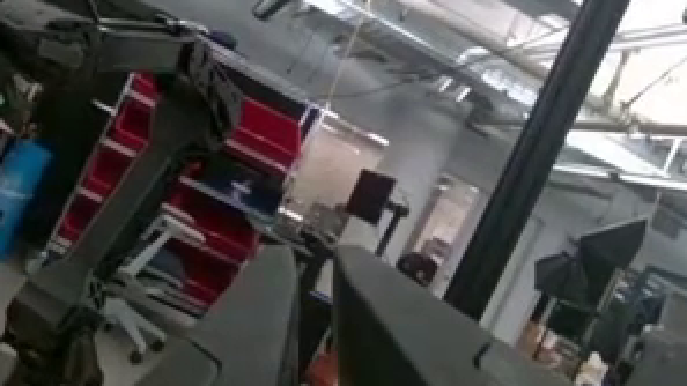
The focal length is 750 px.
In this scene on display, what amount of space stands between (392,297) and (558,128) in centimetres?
63.5

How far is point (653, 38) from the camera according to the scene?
3.838 m

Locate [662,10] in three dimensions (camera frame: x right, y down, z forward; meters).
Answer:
(1.504, -0.878, 3.727)

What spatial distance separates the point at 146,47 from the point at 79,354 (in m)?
0.297

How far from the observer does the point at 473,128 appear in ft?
15.864

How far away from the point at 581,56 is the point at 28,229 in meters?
3.413

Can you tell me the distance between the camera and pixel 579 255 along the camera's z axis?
3.808 metres

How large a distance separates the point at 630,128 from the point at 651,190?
0.499m

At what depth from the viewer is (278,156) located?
3853 mm

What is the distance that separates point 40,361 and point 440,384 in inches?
27.29

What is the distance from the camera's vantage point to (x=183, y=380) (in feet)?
0.219

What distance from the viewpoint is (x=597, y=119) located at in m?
4.486

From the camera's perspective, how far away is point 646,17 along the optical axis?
383.9cm

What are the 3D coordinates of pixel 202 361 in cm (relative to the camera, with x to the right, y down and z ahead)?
(-1.3, 1.6, 7.0)

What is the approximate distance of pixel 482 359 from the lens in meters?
0.074

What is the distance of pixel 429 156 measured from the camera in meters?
4.735

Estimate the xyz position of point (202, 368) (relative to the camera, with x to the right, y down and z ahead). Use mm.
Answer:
(-13, 16, 69)

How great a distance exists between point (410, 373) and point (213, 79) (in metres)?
0.670
